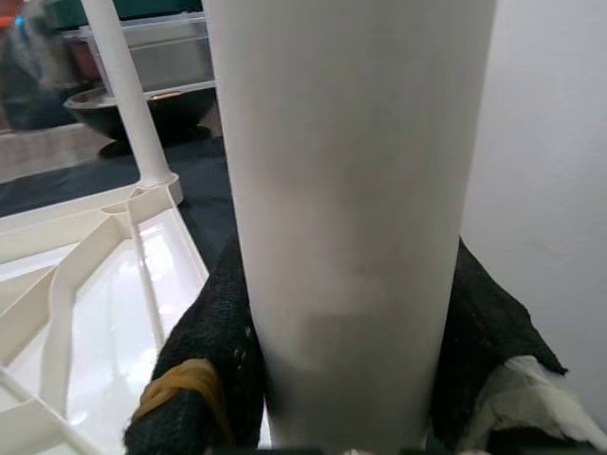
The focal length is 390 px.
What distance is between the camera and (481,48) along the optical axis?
5.7 cm

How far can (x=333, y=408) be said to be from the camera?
62 mm

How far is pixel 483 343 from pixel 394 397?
1.6 centimetres

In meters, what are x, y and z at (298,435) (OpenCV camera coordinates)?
(-0.001, 0.037, 0.067)

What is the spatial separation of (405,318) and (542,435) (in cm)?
2.8

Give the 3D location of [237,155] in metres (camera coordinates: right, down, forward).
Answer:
(-0.010, -0.010, 0.057)

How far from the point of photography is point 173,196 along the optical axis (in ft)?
1.416

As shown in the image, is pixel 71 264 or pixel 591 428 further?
pixel 71 264

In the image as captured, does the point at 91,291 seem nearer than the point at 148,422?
No

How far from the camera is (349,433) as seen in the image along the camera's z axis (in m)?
0.064

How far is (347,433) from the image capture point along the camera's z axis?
64 mm

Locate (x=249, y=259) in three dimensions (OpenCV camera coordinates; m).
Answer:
(-0.008, 0.005, 0.059)

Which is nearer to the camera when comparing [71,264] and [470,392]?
[470,392]

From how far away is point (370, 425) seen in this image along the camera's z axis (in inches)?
2.49

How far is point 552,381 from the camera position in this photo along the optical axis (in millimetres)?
57

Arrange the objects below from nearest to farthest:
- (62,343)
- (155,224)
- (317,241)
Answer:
1. (317,241)
2. (62,343)
3. (155,224)

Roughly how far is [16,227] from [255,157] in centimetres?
44.1

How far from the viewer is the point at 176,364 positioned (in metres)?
0.057

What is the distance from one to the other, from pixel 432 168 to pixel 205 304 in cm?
4.2

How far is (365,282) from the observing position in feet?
0.174

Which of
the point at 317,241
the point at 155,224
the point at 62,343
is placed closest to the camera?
the point at 317,241

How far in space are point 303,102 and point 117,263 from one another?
341mm

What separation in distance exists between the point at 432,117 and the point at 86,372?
0.266 m
